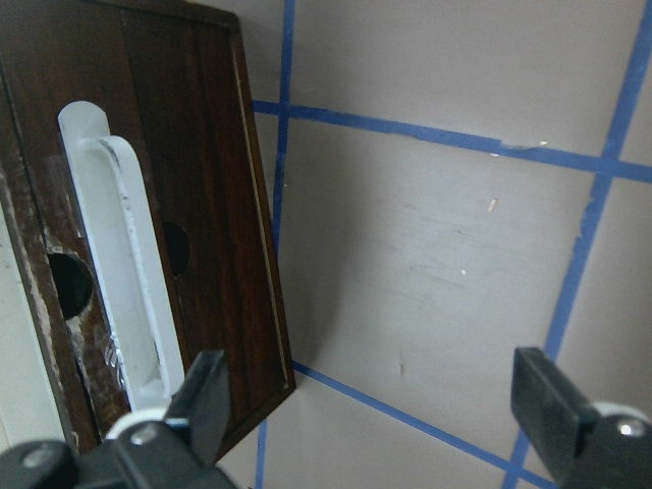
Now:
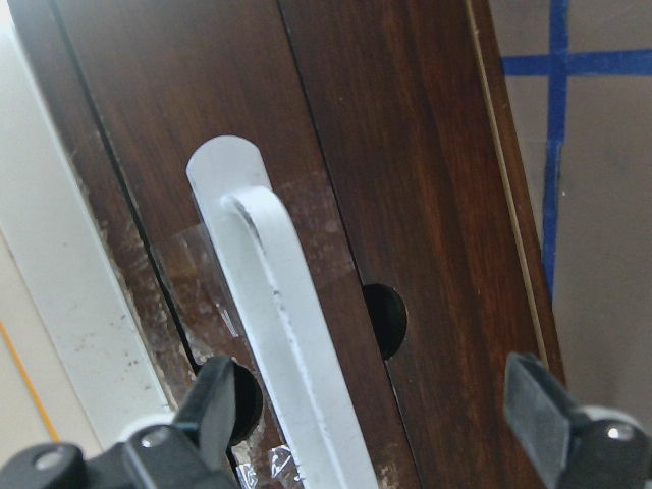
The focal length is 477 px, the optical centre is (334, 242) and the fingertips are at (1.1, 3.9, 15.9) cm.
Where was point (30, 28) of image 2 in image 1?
out of view
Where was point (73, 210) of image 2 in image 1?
out of view
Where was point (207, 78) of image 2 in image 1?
[75, 64]
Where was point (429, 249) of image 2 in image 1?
[206, 207]
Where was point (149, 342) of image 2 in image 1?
[19, 229]
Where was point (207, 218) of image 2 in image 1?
[69, 151]
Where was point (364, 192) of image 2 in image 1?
[167, 160]
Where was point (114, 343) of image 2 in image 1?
out of view
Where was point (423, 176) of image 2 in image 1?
[204, 160]
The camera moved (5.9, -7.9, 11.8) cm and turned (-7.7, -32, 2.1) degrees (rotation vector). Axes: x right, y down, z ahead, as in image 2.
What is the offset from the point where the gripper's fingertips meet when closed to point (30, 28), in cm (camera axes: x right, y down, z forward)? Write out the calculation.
Match in image 1: out of view, so can't triangulate
Depth ~ 15.7 cm
Right of the camera = (x - centre x) * depth / focal length = (30 - 334) * 15.7 / 477 = -10.0 cm
Down from the camera = (y - centre y) * depth / focal length = (28 - 242) * 15.7 / 477 = -7.0 cm
Offset = (right, down, depth) - fingertips = (-10.0, -7.0, 15.7) - (1.1, 3.9, 15.9) = (-11.1, -10.9, -0.2) cm
Between the fingers? no
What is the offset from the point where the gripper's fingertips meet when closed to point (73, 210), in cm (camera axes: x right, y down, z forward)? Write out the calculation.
Match in image 1: out of view, so can't triangulate
Depth ~ 16.8 cm
Right of the camera = (x - centre x) * depth / focal length = (73 - 334) * 16.8 / 477 = -9.2 cm
Down from the camera = (y - centre y) * depth / focal length = (210 - 242) * 16.8 / 477 = -1.1 cm
Offset = (right, down, depth) - fingertips = (-9.2, -1.1, 16.8) - (1.1, 3.9, 15.9) = (-10.3, -5.0, 0.9) cm
Between the fingers? no
